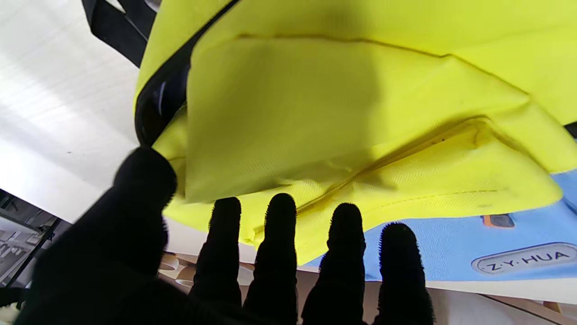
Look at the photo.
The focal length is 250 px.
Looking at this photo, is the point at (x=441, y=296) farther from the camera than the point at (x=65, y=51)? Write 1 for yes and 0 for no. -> 1
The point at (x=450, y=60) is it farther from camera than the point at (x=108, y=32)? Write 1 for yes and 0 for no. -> 0
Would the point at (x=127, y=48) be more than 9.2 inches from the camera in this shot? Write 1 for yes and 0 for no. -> 0
